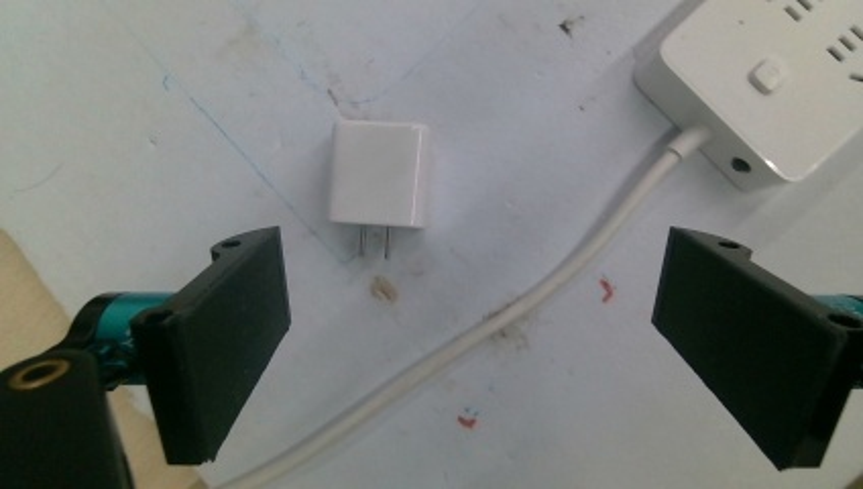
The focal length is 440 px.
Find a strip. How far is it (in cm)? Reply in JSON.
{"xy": [774, 92], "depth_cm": 19.0}
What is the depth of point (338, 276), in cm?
23.2
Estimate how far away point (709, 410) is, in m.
0.214
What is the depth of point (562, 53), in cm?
22.7
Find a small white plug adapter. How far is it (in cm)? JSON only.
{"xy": [381, 178], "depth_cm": 20.6}
